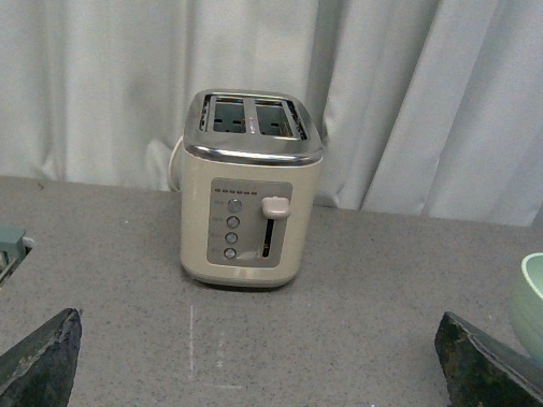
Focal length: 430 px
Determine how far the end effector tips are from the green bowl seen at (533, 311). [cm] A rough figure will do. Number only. 31
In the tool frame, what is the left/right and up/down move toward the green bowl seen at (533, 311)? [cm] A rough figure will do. right 22; down 13
